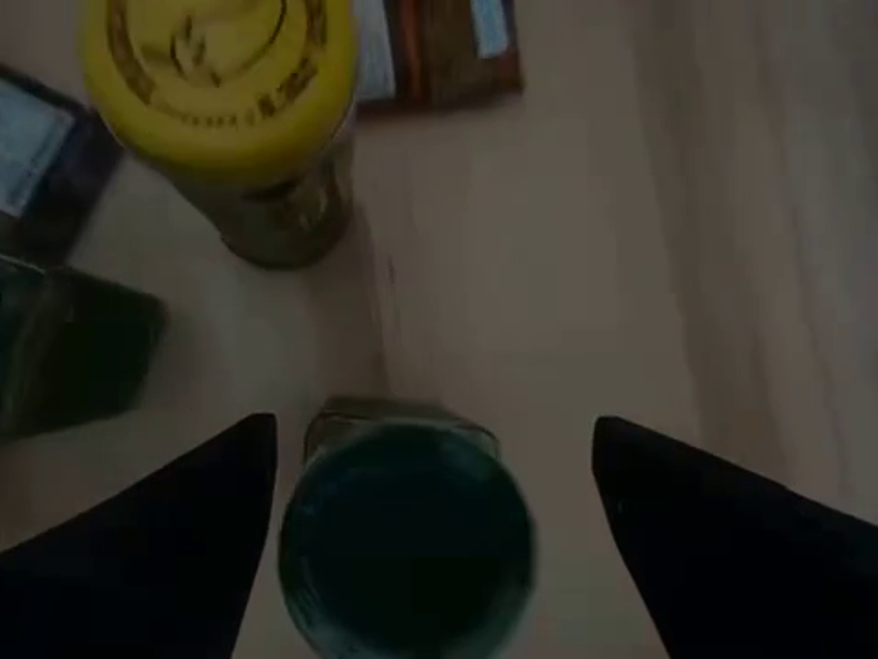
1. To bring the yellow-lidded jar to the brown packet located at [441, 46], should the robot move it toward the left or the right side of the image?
right
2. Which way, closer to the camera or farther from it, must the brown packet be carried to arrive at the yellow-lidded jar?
closer
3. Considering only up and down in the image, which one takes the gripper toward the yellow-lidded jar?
up
